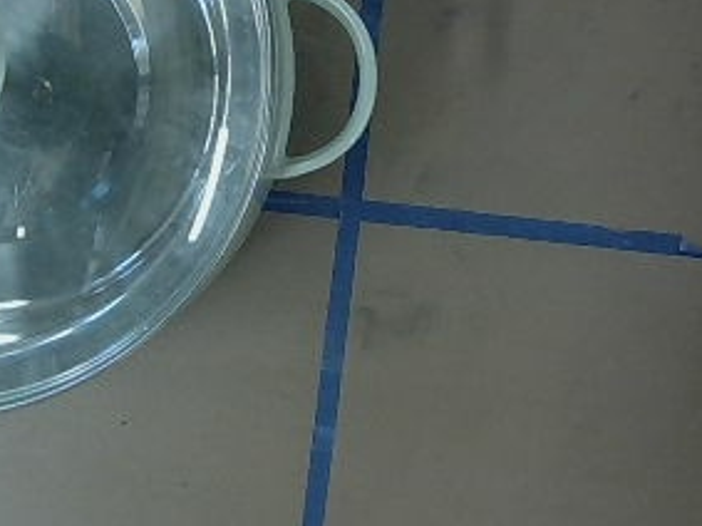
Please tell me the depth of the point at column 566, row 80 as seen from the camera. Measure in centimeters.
Approximately 52.6 centimeters.
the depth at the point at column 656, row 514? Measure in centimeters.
Roughly 55.0 centimeters from the viewpoint.
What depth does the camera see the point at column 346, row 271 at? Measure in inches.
Around 20.9 inches.
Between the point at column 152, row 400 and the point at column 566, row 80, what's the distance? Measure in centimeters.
The distance is about 24.1 centimeters.
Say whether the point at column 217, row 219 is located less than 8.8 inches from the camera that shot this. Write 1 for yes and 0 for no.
0
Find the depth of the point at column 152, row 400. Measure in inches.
Somewhere near 20.9 inches.
